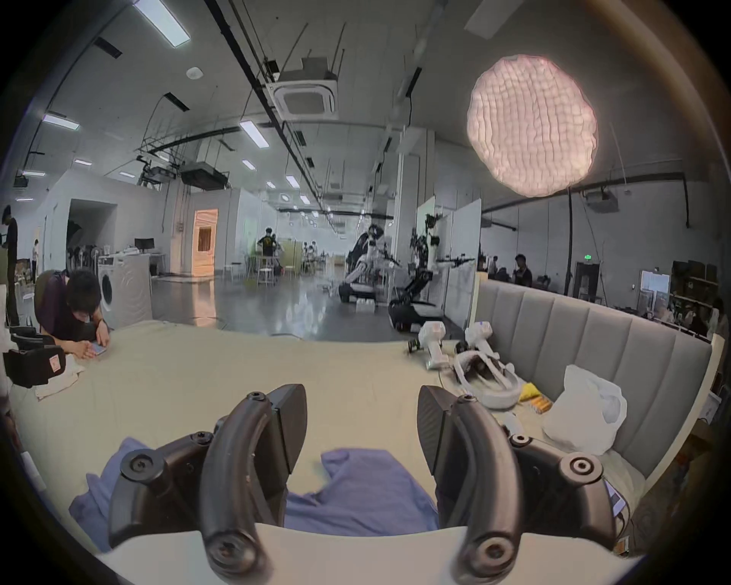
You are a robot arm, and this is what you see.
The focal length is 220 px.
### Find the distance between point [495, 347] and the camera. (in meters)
0.860 m

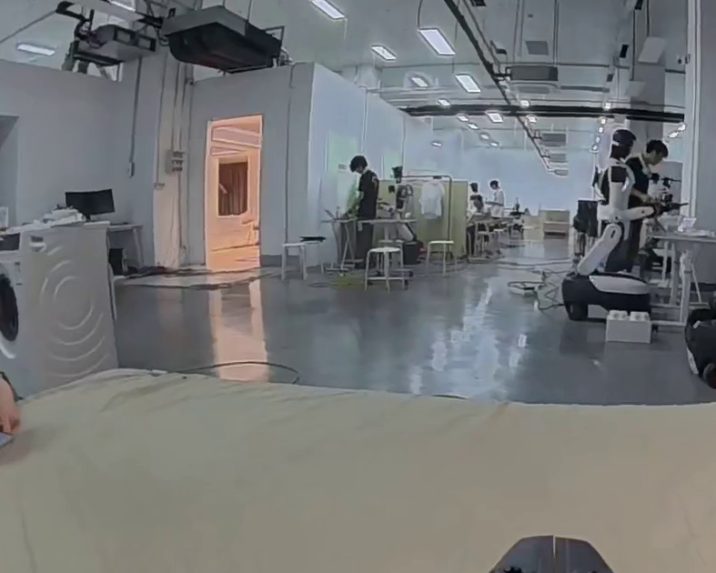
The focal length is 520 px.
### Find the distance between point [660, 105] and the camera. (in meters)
5.816 m

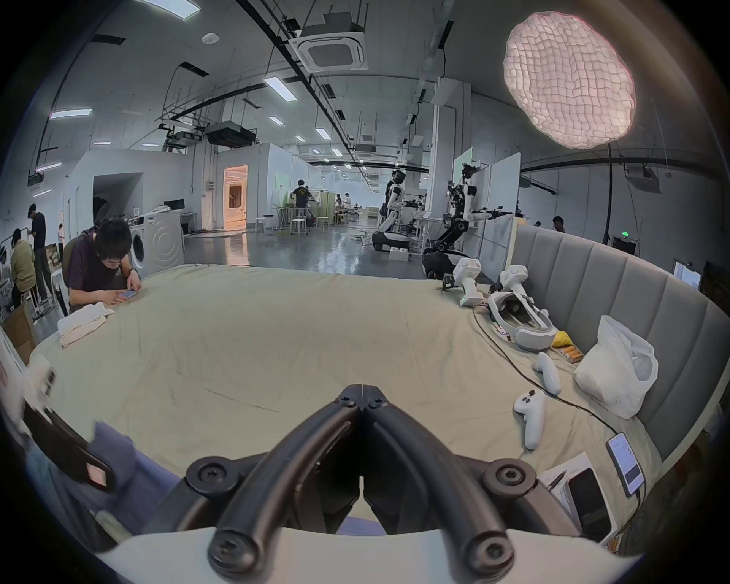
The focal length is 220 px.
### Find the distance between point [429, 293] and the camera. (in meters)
0.869 m

